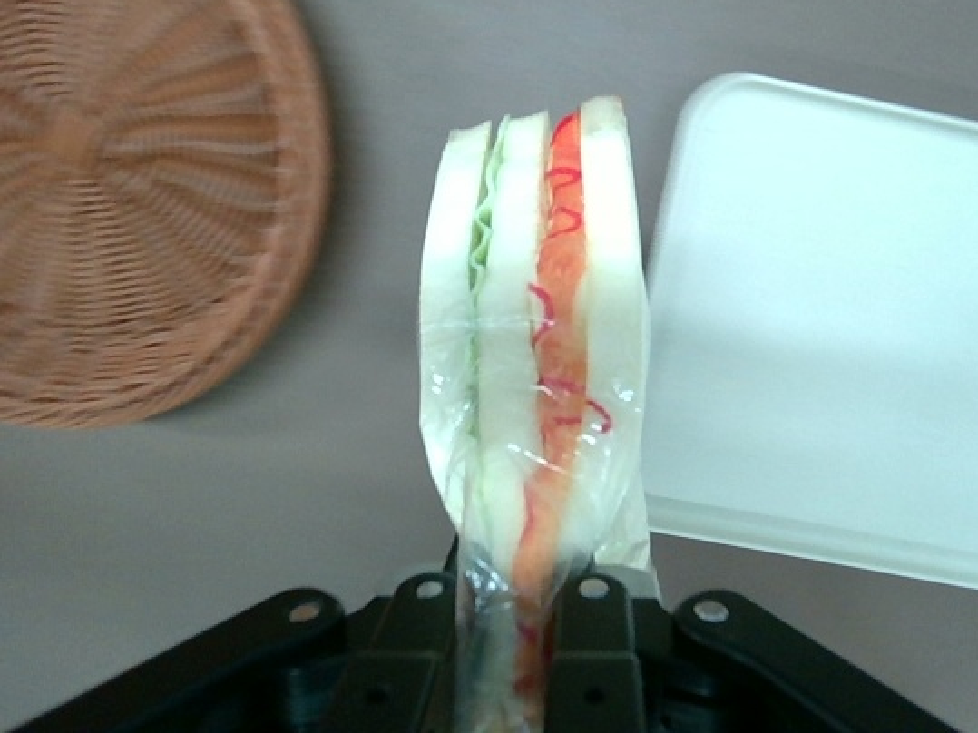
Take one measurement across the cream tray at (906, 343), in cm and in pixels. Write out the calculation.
Actual size ≈ 26.9 cm
Edges: (881, 571), (963, 119)
Size in the image = √((963 - 881)² + (571 - 119)²) = 459 px
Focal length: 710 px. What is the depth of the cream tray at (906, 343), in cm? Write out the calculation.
Distance = focal length · actual size / size in the image = 710 · 26.9 / 459 = 41.6 cm
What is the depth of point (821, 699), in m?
0.089
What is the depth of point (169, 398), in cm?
35.4
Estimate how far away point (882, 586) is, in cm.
43.2
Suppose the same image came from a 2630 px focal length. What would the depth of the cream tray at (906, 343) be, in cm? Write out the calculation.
Distance = focal length · actual size / size in the image = 2630 · 26.9 / 459 = 154.1 cm
